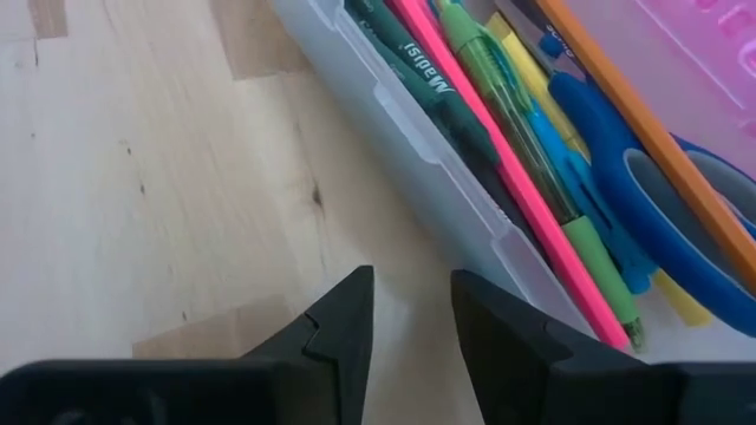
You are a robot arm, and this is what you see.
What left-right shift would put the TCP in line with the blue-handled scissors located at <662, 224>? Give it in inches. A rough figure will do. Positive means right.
+2

